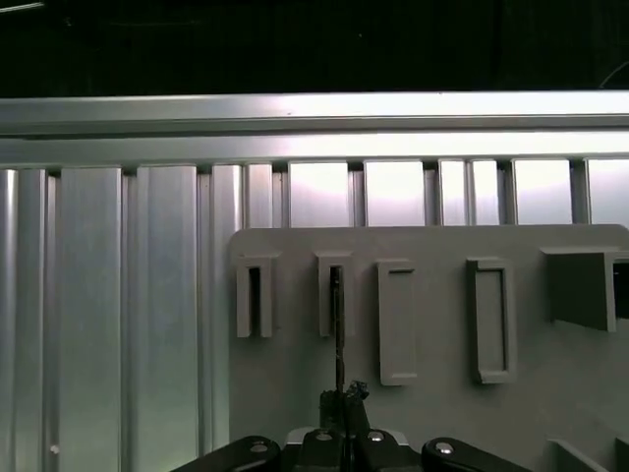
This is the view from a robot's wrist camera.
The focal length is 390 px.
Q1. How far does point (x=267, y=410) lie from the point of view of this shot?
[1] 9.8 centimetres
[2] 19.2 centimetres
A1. 2

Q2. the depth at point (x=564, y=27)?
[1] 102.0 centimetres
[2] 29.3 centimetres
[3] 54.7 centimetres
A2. 1

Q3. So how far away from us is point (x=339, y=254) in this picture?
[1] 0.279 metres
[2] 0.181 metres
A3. 2

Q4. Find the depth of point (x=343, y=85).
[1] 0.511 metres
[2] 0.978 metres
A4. 2

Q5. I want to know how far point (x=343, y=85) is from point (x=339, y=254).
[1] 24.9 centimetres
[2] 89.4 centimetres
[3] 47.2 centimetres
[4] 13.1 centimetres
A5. 2

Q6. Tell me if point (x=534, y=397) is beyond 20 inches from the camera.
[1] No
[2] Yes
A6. 1

